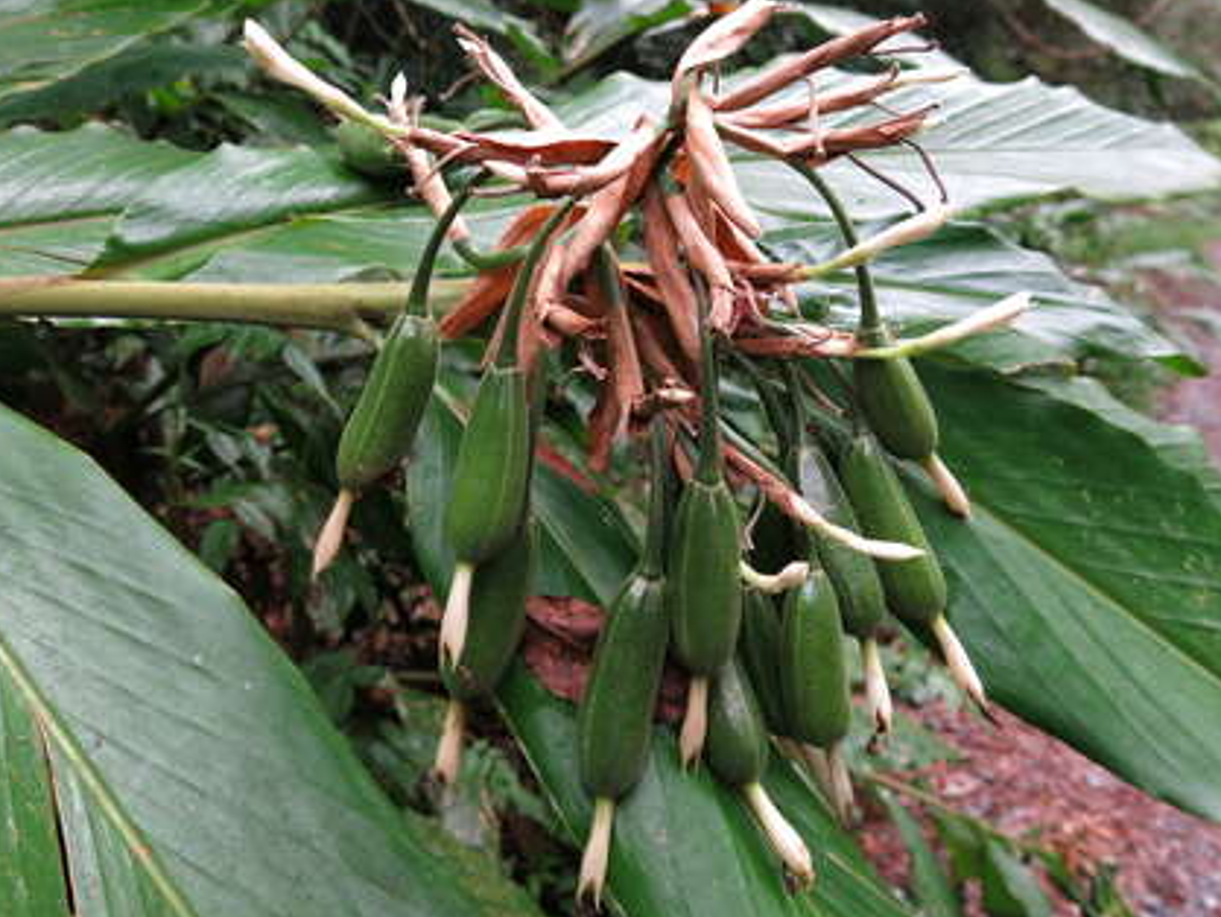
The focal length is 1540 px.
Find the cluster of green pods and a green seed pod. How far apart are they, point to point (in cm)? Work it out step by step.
Cluster of green pods: at (687, 568), depth ≈ 25.7 cm
Green seed pod: at (623, 678), depth ≈ 26.4 cm
Gap in the image plane ≈ 2.2 cm
Depth gap = 26.4 - 25.7 = 0.7 cm
Straight-line distance = √(gap in the image plane² + depth gap²) = √(2.2² + 0.7²) = 2.3 cm
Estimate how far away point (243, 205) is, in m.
0.371
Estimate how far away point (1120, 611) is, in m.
0.321
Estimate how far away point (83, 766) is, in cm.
27.7
